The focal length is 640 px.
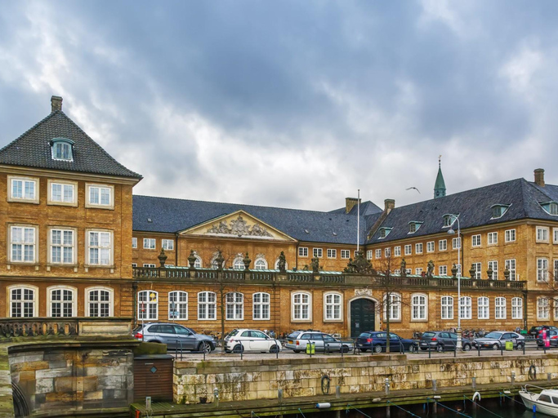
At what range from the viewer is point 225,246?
6624 cm

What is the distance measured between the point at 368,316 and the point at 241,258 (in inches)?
783

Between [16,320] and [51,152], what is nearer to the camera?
[16,320]

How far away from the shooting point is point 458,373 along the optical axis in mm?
32832

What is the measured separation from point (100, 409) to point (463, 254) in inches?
1857

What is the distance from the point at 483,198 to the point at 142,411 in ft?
163

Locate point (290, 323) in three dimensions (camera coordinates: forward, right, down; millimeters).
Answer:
(47430, 854, 8542)

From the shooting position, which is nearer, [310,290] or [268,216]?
[310,290]

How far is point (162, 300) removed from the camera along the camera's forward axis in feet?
143

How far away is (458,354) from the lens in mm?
35444

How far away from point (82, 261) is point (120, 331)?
15823 millimetres

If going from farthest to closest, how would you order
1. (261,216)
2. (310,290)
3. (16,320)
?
(261,216)
(310,290)
(16,320)

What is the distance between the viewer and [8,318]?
24855 mm

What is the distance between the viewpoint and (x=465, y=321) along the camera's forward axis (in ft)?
180

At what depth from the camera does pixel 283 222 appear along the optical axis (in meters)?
74.6

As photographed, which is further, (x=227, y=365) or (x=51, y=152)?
(x=51, y=152)

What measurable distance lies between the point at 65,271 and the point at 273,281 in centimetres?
1454

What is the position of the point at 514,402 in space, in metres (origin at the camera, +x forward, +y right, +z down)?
(32.59, 12.11, 9.95)

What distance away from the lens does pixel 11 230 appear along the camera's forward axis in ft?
132

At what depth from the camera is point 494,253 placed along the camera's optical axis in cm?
6153

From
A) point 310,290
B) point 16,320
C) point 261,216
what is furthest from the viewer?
point 261,216

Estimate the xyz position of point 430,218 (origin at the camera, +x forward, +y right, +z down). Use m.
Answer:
(71.32, 17.07, 1.06)

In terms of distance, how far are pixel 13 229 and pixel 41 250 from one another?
2087 mm
